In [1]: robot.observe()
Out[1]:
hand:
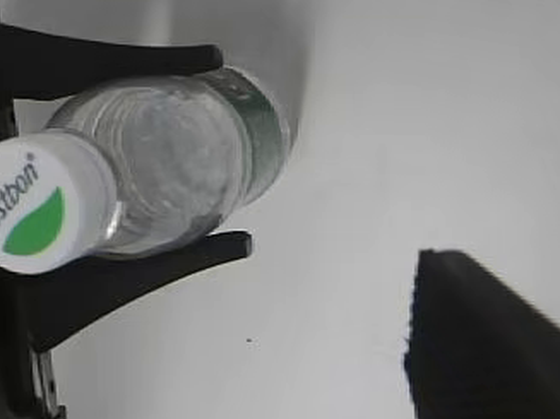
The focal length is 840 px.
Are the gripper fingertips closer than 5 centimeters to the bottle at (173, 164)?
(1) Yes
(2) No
(2)

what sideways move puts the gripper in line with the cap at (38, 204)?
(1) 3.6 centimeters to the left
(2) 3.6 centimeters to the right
(1)

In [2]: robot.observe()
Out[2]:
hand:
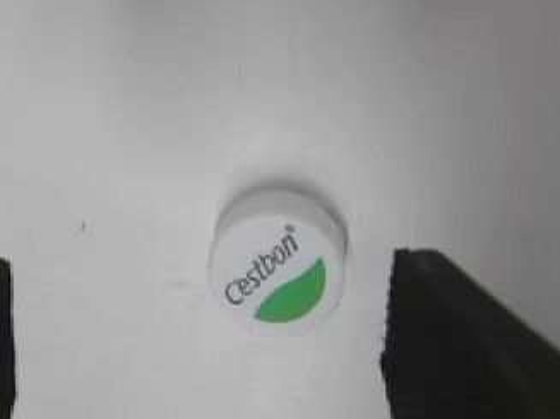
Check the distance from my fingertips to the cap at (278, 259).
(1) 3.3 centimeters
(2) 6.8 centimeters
(2)

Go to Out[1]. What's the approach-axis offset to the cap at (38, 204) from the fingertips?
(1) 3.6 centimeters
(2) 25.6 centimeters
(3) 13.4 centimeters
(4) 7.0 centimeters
(4)

